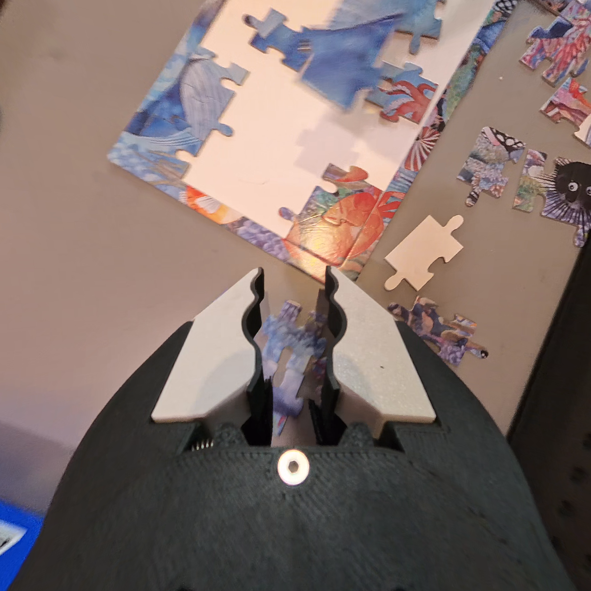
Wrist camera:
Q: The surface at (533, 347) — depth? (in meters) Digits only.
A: 0.176
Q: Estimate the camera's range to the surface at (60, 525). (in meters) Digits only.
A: 0.045
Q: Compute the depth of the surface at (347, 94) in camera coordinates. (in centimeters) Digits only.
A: 19.3
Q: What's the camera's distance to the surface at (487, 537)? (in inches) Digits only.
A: 1.6
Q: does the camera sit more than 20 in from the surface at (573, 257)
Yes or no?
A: No
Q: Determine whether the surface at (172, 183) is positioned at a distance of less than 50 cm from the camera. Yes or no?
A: Yes
